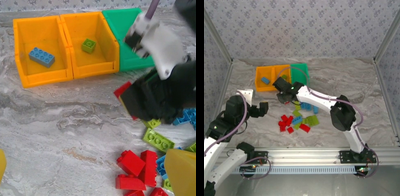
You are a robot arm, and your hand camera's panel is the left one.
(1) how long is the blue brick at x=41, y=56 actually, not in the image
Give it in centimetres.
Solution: 6.8
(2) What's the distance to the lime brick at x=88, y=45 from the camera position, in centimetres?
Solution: 45.5
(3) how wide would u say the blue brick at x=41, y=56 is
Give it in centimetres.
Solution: 3.7
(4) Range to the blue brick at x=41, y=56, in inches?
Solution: 16.7
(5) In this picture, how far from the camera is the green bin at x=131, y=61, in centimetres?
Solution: 41.0
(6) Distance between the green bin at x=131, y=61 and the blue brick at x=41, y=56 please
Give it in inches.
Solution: 9.2
